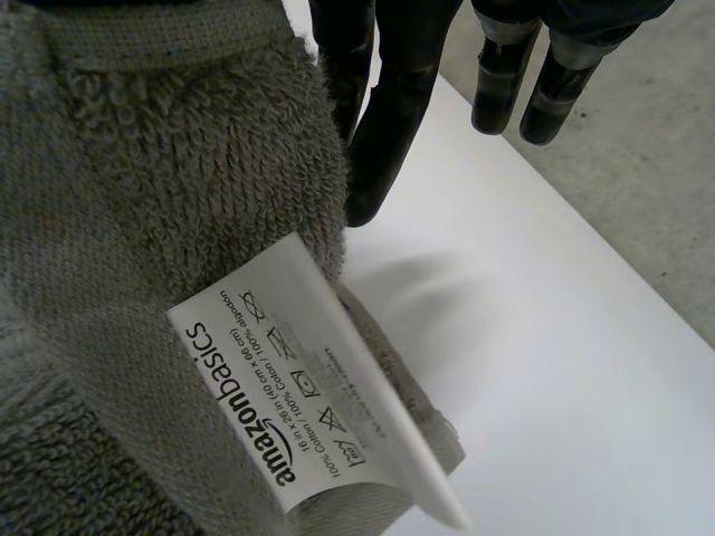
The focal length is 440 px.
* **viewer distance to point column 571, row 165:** 20 in.
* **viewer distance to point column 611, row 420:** 11 in.
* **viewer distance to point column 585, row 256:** 17 in.
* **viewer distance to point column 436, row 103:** 20 in.
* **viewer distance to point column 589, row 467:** 10 in.
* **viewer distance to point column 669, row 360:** 15 in.
